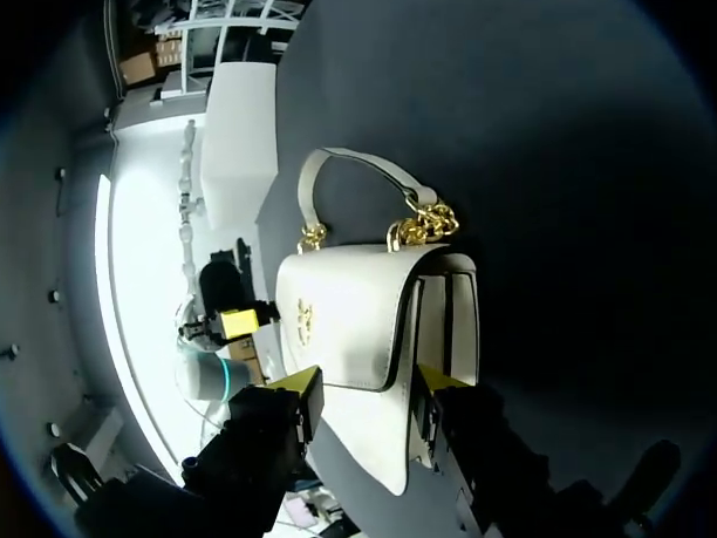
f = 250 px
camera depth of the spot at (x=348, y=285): 12.2 centimetres.
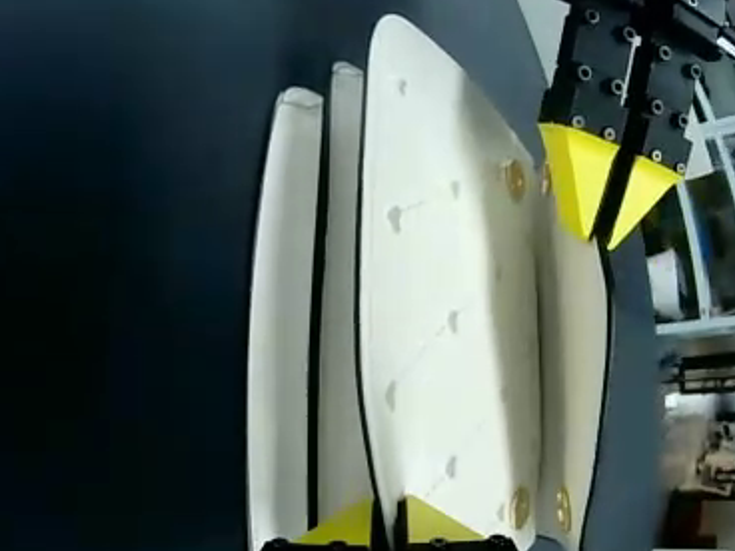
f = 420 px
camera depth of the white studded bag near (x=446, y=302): 13.4 centimetres.
